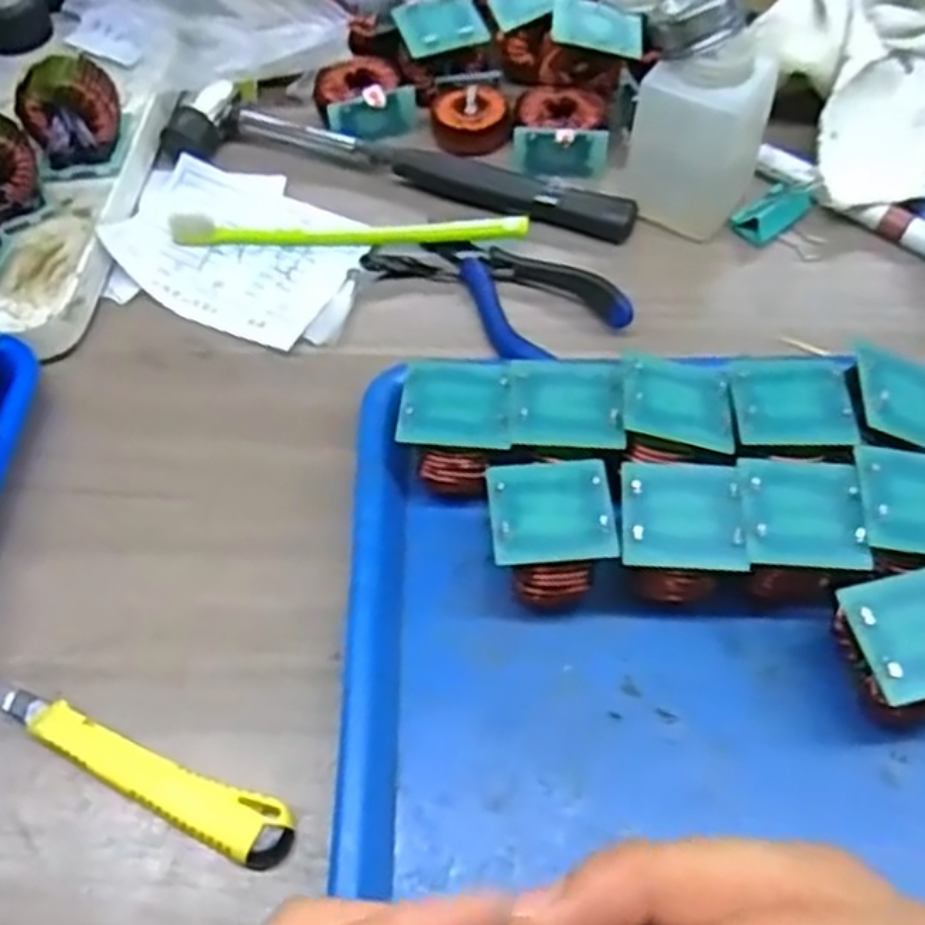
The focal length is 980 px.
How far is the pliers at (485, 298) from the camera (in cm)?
48.9
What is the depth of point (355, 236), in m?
0.507
